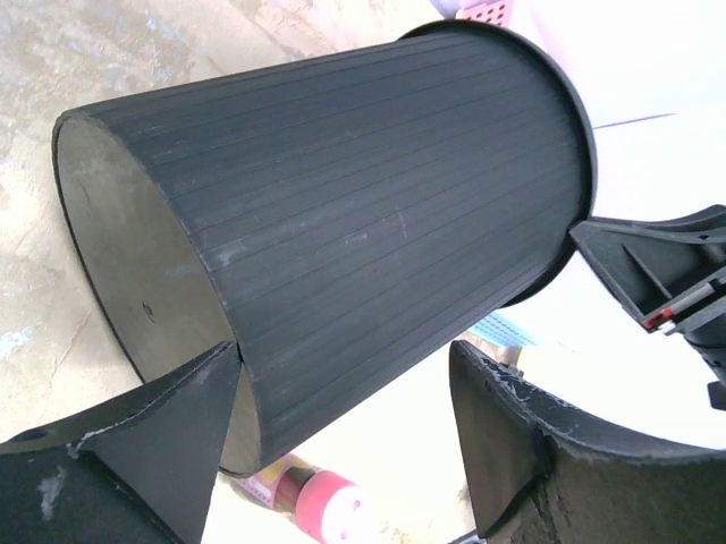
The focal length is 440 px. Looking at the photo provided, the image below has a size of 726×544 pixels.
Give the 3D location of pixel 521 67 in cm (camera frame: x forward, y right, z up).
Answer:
(28.2, 9.8, 13.5)

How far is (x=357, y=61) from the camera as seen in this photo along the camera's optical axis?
22.9cm

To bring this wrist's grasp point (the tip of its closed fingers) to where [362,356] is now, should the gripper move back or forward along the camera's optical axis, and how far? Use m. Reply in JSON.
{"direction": "forward", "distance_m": 0.049}

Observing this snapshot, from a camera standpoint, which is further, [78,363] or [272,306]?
[78,363]

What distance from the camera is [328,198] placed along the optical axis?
183 mm

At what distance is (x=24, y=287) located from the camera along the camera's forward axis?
254 mm

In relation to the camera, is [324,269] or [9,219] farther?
[9,219]

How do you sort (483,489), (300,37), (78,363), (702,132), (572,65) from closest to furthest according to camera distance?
(483,489) < (78,363) < (300,37) < (572,65) < (702,132)

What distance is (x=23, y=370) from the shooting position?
255 millimetres

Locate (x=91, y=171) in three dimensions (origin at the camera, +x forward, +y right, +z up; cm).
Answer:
(19.4, -12.3, 4.6)

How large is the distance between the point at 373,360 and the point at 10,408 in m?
0.217

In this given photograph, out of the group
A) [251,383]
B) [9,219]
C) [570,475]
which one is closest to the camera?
[570,475]

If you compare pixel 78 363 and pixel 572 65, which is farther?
pixel 572 65

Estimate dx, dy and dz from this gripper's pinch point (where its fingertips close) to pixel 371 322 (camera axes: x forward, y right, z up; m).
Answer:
(0.047, 0.009, 0.004)

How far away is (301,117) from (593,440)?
16.9 centimetres

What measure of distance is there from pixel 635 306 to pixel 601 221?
6.4 centimetres

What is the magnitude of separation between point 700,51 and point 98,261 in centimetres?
81.0

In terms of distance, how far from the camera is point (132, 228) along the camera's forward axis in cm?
18.9

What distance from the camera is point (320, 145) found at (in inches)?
7.45

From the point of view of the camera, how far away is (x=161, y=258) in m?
0.180

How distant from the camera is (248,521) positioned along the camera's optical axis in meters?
0.375

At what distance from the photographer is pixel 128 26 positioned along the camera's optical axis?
0.959ft

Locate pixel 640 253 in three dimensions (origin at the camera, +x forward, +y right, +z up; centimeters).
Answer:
(30.2, 18.8, 1.6)

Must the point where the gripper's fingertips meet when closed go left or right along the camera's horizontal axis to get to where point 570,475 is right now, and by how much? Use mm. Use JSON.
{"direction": "right", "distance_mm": 37}

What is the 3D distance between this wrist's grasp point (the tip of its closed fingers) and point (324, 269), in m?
0.042

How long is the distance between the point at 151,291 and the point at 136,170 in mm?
69

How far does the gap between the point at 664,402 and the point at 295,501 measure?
683mm
